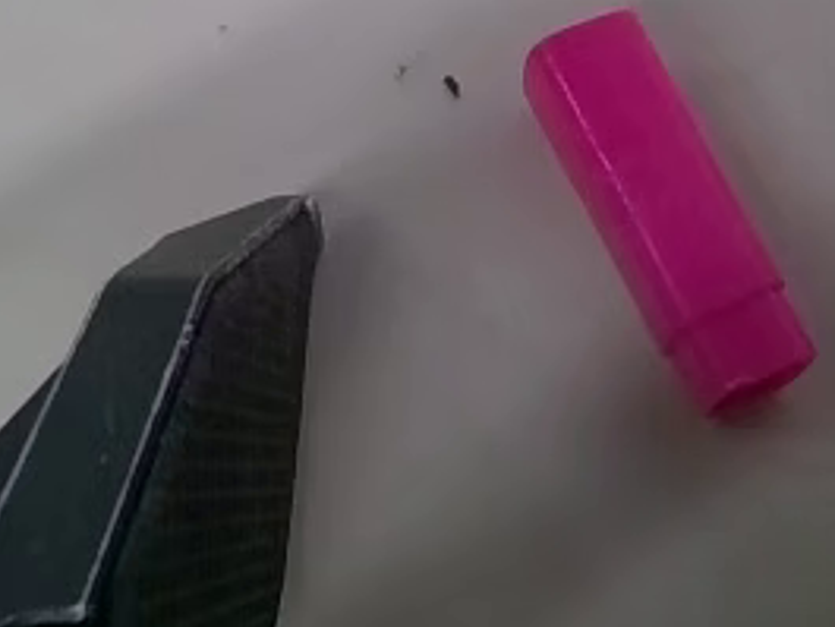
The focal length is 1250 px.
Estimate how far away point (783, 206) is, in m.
0.11
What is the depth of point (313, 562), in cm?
9.5
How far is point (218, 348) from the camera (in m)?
0.07
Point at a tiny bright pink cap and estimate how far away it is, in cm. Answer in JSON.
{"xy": [666, 209], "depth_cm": 9.5}
